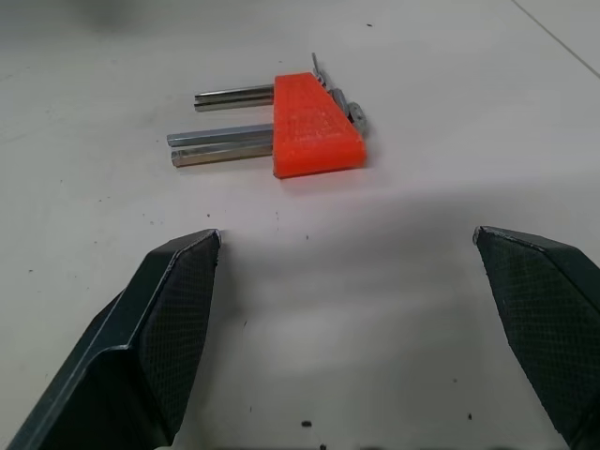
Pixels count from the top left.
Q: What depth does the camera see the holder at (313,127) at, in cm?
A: roughly 11.8 centimetres
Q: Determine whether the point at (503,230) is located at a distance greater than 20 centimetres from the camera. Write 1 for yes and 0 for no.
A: 0
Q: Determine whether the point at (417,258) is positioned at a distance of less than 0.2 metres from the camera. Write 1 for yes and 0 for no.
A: 1
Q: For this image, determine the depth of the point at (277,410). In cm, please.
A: roughly 8.2 centimetres
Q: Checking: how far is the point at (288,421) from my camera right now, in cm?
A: roughly 8.1 centimetres
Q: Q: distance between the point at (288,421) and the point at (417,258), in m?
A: roughly 0.053 metres
